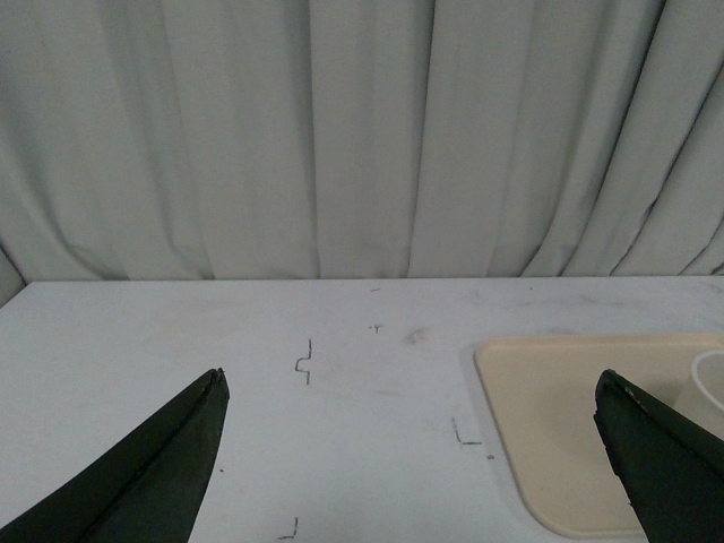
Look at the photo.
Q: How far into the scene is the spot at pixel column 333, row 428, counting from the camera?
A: Around 0.404 metres.
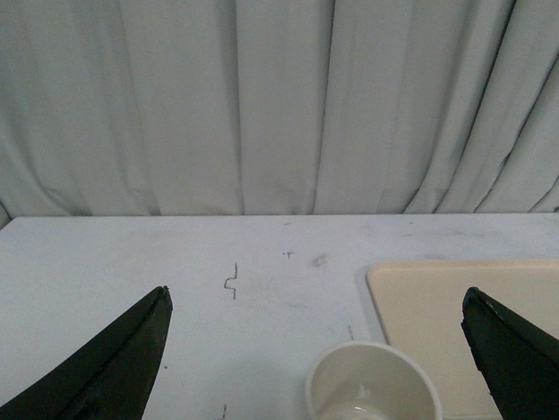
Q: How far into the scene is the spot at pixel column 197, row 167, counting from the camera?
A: Around 0.539 metres.
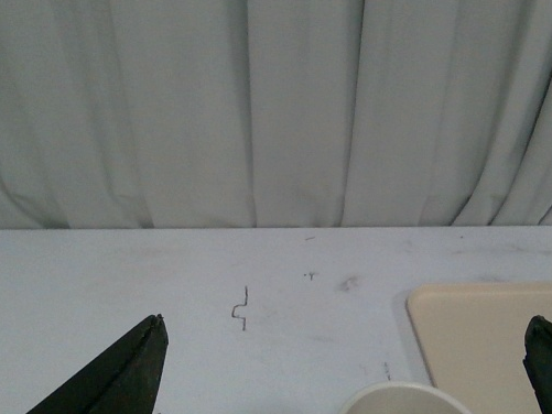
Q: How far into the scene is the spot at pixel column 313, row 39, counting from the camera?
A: Around 0.452 metres.
